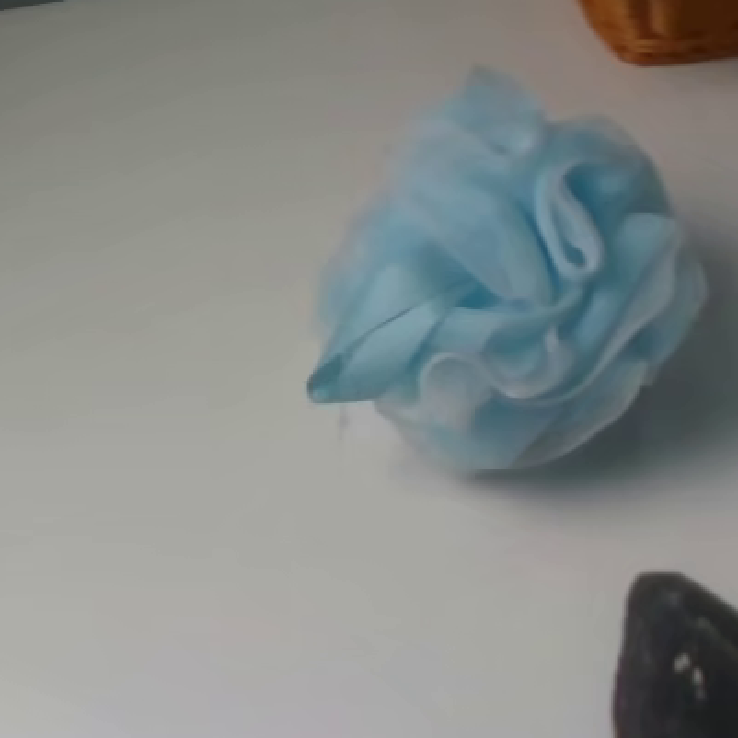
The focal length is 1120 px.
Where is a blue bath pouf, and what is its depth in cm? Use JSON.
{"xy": [510, 324], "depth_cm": 36.4}
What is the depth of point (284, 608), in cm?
41.1
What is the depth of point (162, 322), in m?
0.508
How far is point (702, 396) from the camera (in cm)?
44.5
